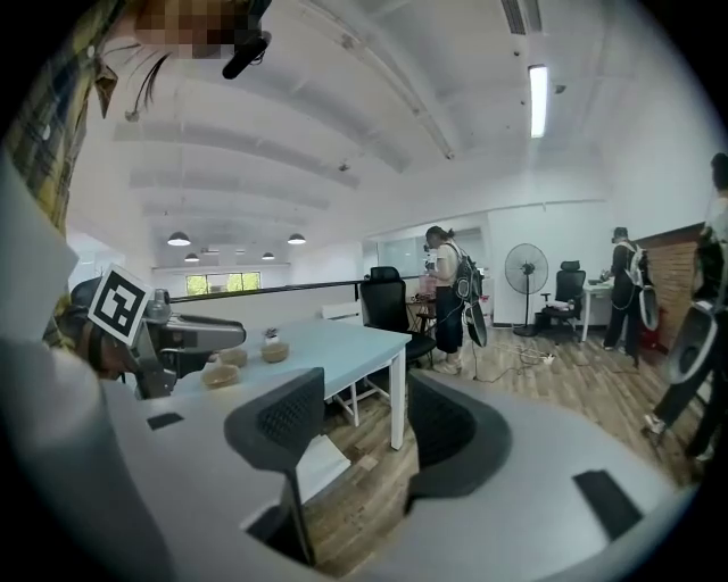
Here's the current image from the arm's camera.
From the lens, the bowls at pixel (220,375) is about 0.4 m away.
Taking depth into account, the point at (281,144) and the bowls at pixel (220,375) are 3.9 m apart.
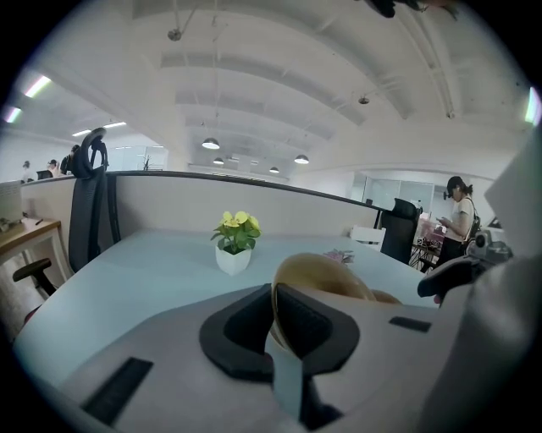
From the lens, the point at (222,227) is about 0.3 m away.
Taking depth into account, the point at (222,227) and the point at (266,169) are 6.0 m apart.
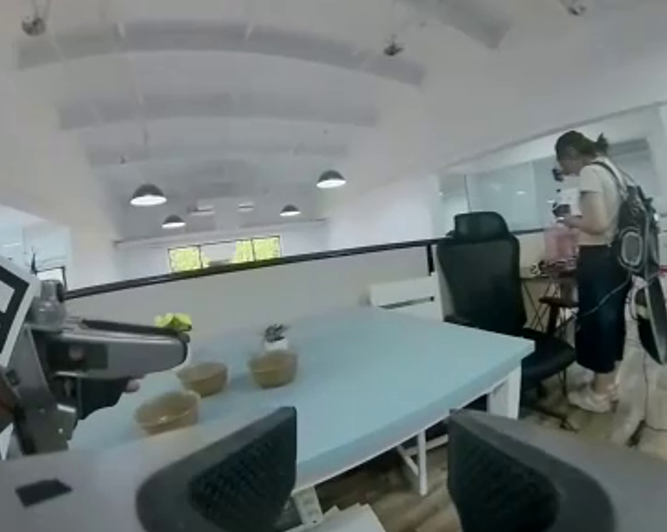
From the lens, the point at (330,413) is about 0.4 m away.
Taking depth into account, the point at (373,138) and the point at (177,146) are 3.7 m apart.
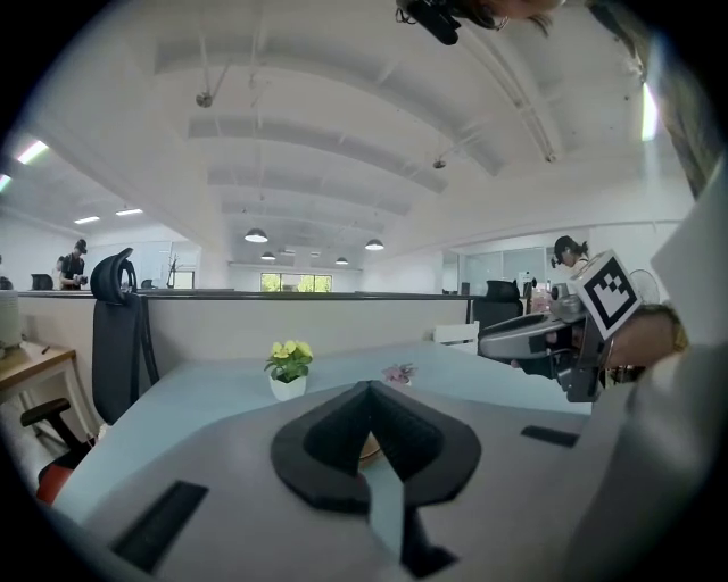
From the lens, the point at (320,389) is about 0.4 m away.
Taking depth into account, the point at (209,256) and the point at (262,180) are 2.6 m apart.
